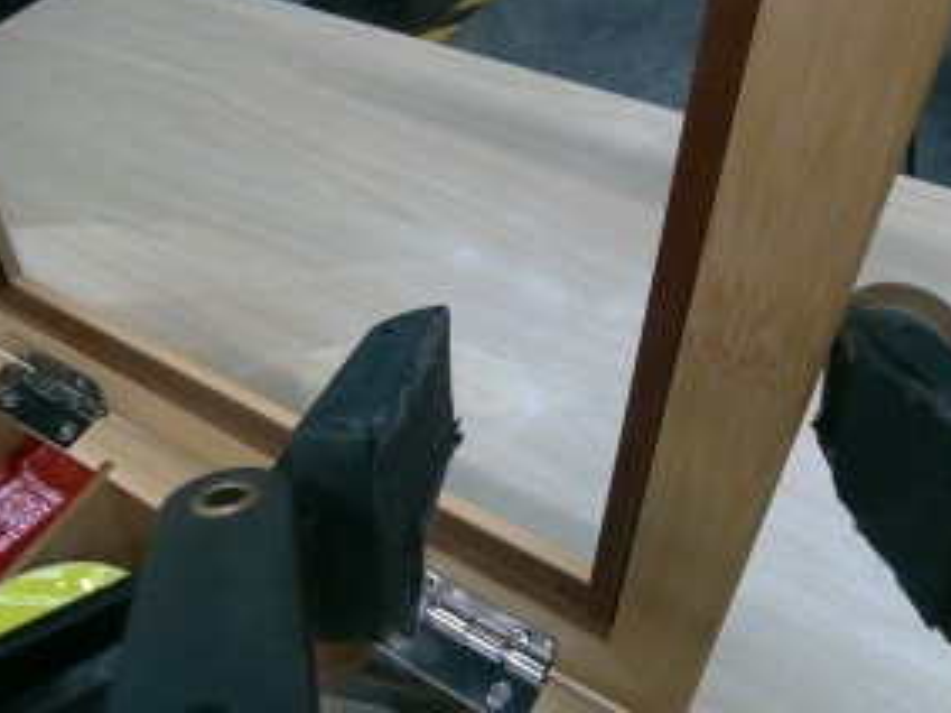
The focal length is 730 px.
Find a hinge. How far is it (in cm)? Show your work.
Position in the image: (52, 401)
Edges: (33, 431), (67, 369)
Span in pixels = √((67 − 33)² + (431 − 369)²) = 71 px
True span ≈ 1.8 cm
Depth = focal length × true span / span in pixels = 730 × 1.8 / 71 = 18.5 cm
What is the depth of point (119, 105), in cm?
39.2
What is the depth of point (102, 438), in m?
0.186
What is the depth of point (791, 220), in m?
0.082
